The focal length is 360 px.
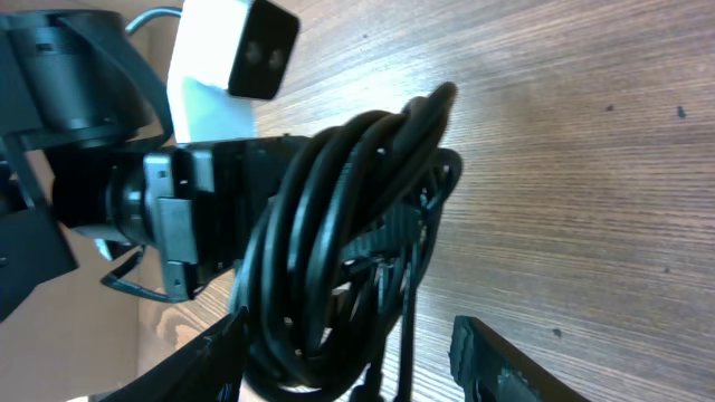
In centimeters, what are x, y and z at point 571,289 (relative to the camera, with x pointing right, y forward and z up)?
(13.9, 23.0, -5.7)

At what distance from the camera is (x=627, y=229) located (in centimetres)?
21.1

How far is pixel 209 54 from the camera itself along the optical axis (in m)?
0.152

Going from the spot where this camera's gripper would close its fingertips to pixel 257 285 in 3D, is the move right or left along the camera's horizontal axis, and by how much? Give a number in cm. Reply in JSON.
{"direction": "left", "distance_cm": 2.7}

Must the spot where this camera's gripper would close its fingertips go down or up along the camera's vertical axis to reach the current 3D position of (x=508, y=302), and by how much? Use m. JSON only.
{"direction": "down", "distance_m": 0.037}

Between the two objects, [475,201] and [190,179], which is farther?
[475,201]

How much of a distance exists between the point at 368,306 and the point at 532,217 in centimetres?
15.4

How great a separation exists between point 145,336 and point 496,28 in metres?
0.833

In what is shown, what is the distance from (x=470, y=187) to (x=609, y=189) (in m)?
0.089

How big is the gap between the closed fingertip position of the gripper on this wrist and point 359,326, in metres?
0.056

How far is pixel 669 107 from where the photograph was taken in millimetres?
200

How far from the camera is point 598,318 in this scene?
0.220 meters

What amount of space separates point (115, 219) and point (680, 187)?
0.996ft

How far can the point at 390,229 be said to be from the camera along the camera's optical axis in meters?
0.149

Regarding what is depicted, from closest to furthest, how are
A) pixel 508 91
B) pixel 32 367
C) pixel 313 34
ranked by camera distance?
1. pixel 508 91
2. pixel 313 34
3. pixel 32 367

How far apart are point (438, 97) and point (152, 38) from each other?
0.859 metres

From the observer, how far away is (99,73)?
0.179m

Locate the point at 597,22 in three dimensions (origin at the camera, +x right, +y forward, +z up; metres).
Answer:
(0.152, 0.224, 0.111)

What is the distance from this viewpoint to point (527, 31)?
0.252 m

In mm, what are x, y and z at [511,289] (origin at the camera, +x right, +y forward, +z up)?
(111, 255, -63)

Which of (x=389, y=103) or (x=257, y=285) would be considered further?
(x=389, y=103)

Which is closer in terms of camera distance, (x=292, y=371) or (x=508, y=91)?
(x=292, y=371)

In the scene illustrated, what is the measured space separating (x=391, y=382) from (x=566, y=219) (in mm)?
203

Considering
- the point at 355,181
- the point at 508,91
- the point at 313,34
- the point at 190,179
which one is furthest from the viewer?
the point at 313,34

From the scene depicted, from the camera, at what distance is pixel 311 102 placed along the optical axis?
408mm

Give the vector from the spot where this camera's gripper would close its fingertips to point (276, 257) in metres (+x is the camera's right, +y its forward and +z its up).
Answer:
(-0.021, 0.004, 0.019)

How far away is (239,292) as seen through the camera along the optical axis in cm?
10.5
